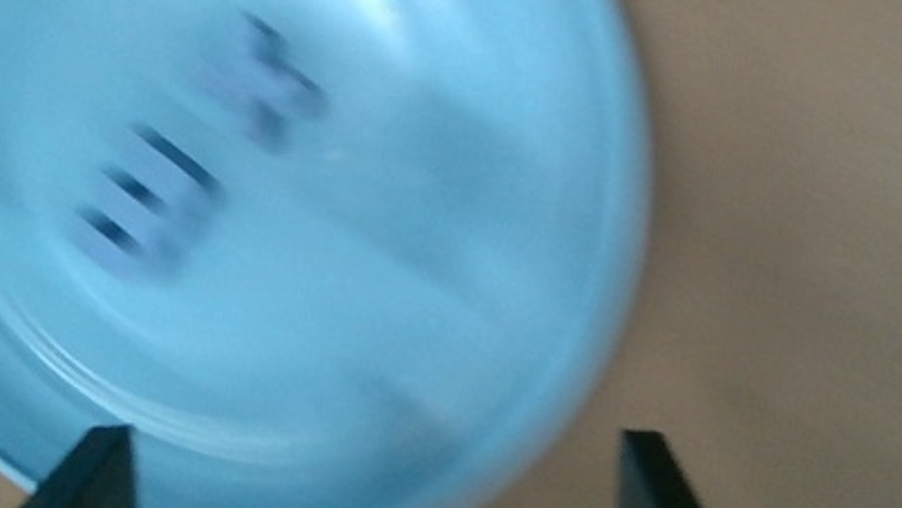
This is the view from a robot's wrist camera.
Q1. Vertical offset of the blue plate near (227, 117) w.r.t. gripper axis, tool frame. Tell me briefly.
A1. Estimate: 67 millimetres up.

Q2. In image terms, is the blue plate near (227, 117) left of the end effector?
A2. Yes.

Q3. Tell me whether the jaws would still fall short of the blue plate near (227, 117) once pushed 81 millimetres along their axis.
A3. No.

